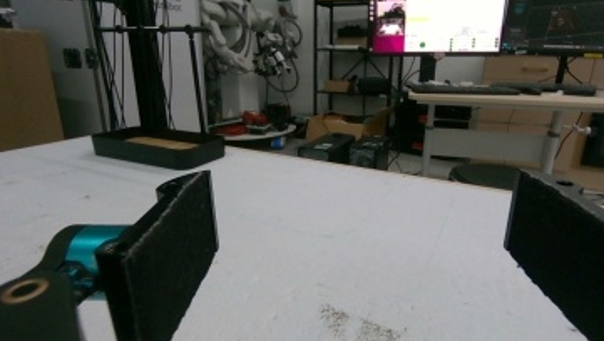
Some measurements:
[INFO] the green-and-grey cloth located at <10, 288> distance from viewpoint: not found
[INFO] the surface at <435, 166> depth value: 264.1 cm
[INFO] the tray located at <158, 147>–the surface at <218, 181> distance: 11.6 cm
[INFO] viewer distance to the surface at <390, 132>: 295.0 cm
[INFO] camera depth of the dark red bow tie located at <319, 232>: not found
